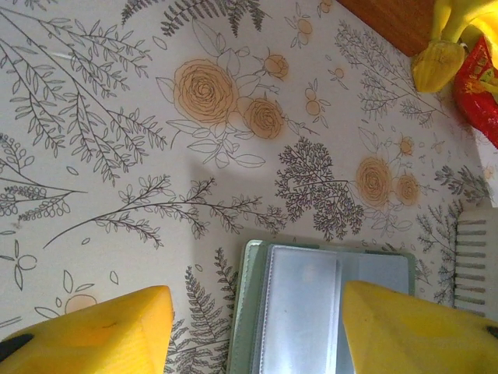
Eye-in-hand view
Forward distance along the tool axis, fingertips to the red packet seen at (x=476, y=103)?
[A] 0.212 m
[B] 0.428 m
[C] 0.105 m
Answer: A
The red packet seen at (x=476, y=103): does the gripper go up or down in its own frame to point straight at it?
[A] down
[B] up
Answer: B
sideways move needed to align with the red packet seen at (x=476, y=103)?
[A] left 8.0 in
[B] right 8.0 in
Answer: B
